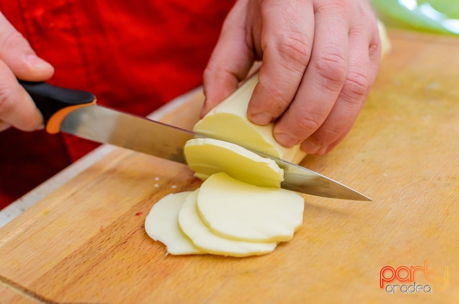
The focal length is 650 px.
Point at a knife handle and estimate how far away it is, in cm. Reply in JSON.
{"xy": [56, 101], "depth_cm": 42.3}
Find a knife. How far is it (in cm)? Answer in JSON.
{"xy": [153, 135], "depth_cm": 43.6}
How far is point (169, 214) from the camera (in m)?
0.401
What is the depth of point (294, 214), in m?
0.386
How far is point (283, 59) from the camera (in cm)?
39.4
